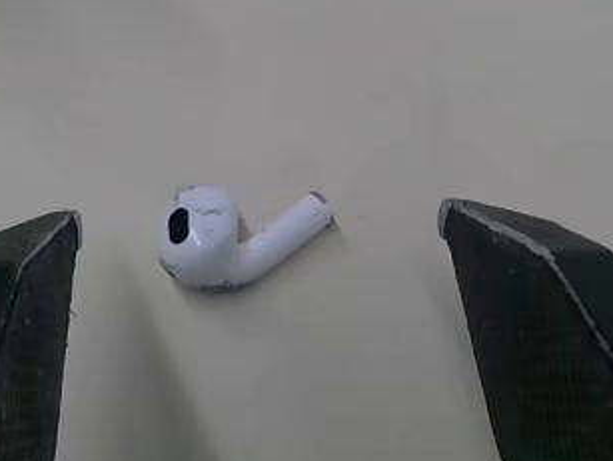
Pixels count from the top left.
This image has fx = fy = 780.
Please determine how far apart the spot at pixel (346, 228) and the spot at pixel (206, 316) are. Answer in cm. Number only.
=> 3.0
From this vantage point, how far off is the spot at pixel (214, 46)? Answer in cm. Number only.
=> 15.3
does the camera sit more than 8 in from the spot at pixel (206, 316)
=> No
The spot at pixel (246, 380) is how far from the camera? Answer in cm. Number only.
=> 13.0
